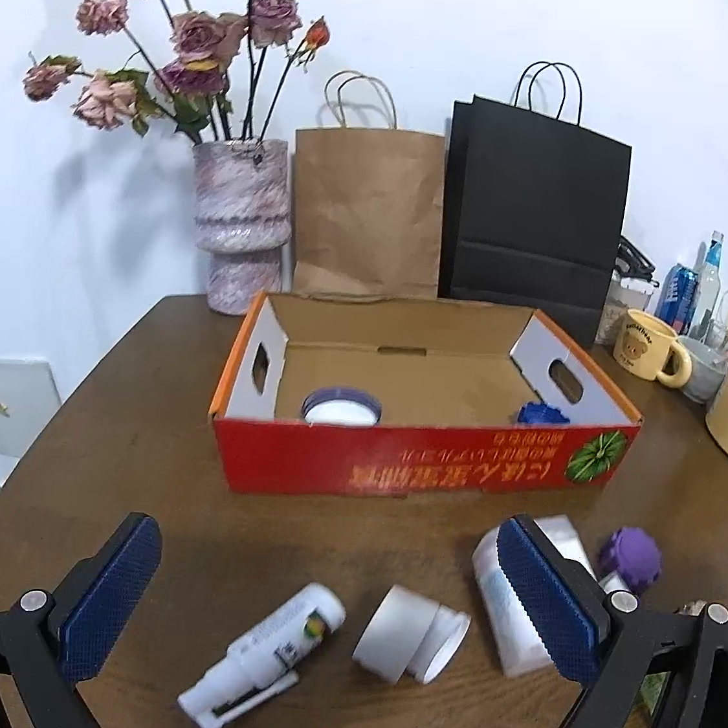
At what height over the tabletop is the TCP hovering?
113 mm
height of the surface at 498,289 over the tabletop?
67 mm
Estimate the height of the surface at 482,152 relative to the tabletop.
245 mm
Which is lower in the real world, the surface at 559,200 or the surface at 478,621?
the surface at 478,621
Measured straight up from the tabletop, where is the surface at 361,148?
230 mm
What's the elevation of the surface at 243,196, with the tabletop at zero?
166 mm
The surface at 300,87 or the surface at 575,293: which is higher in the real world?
the surface at 300,87
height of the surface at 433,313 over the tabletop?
52 mm
